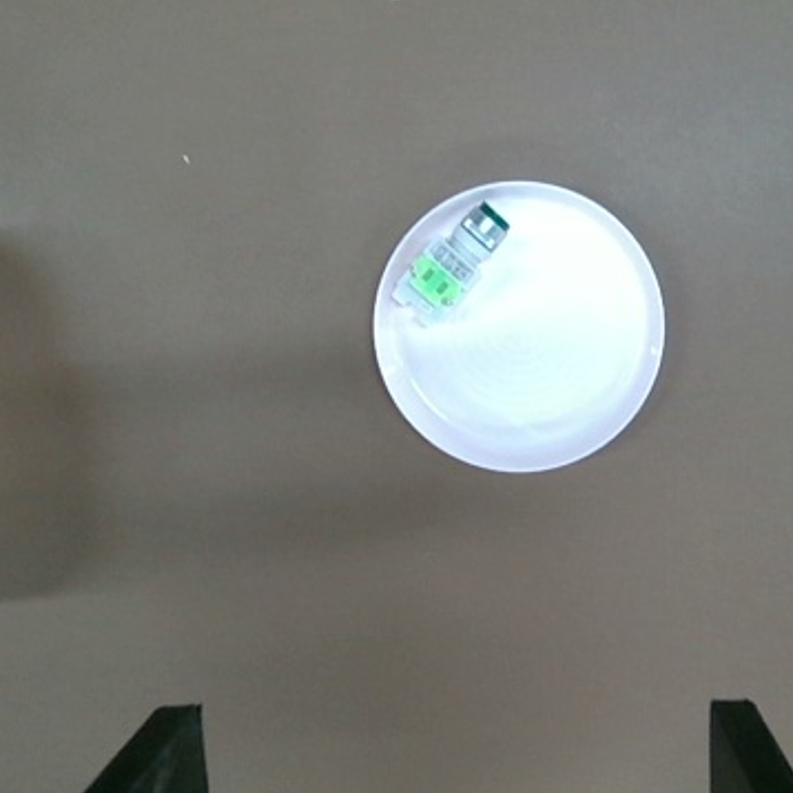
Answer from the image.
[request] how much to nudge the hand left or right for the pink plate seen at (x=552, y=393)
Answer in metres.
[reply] right 0.040 m
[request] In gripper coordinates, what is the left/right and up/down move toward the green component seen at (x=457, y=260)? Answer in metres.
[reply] left 0.021 m, up 0.106 m
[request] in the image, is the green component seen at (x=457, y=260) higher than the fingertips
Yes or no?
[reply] yes
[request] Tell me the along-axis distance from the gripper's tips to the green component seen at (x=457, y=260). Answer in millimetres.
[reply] 376 mm
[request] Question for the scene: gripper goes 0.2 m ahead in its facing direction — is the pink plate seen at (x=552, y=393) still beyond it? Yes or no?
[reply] yes
